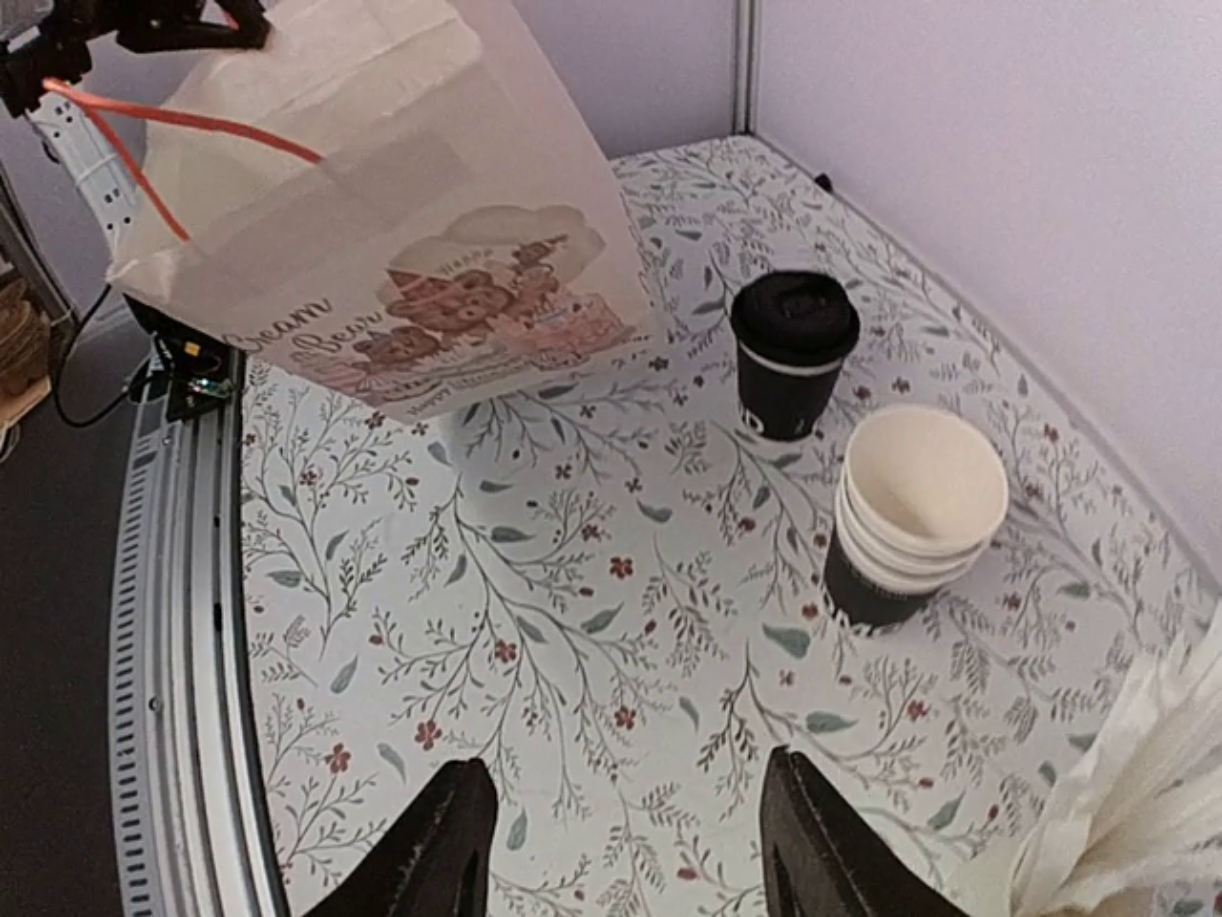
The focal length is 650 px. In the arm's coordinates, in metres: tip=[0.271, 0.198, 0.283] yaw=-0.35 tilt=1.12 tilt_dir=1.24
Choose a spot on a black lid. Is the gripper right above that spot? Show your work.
Black lid: pixel (791, 316)
Where the gripper would land: (649, 868)
Gap right in the picture ≈ 0.108 m
Gap up in the picture ≈ 0.307 m
Picture right, in the arm's axes = (cos(yaw), sin(yaw)) = (cos(-0.35), sin(-0.35)) = (0.939, -0.343)
Picture up, in the arm's axes = (-sin(yaw), cos(yaw)) = (0.343, 0.939)
Move = gap right · picture right + gap up · picture up = 0.108 · (0.939, -0.343) + 0.307 · (0.343, 0.939) = (0.207, 0.251) m
New position = tip + move = (0.271, 0.198) + (0.207, 0.251) = (0.478, 0.449) m
Length of the move = √(0.207² + 0.251²) = 0.325 m
Lined up (within 0.02 m)? 0.325 ≥ 0.02, so no
